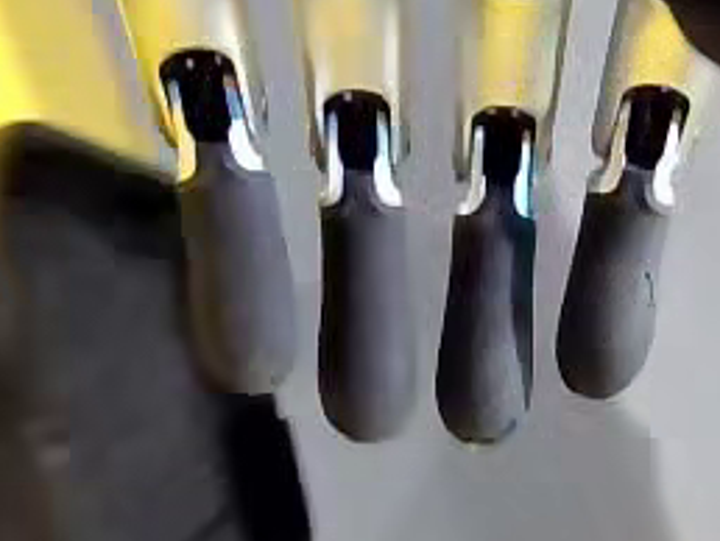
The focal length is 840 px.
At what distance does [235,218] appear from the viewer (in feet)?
0.45

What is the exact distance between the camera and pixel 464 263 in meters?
0.15

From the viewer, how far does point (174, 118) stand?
0.429 feet

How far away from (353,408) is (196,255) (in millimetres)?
46

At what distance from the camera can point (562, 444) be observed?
770 millimetres

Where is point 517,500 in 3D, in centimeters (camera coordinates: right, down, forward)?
(14.4, 21.5, 76.8)

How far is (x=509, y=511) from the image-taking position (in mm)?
768

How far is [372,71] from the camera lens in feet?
0.44

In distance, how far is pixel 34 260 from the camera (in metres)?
0.19

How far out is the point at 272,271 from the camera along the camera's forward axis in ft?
0.51

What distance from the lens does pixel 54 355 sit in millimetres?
197

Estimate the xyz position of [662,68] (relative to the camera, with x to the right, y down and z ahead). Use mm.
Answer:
(51, -35, 138)

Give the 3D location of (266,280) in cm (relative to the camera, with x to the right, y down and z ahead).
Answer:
(-1.6, 0.2, 15.4)
